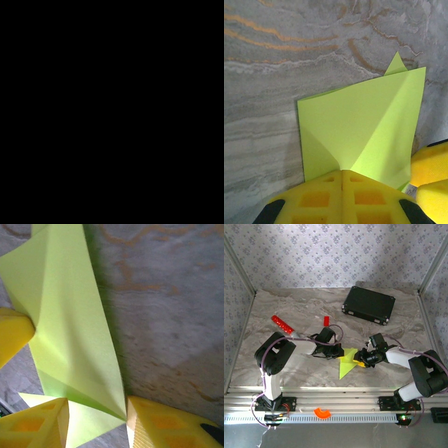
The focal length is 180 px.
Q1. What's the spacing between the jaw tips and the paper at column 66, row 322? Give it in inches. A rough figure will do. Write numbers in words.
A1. two inches

